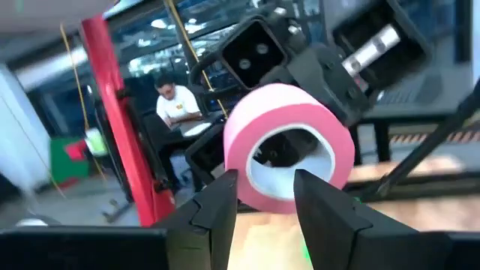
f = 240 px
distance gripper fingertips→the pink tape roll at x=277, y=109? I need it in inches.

Roughly 1.3 in

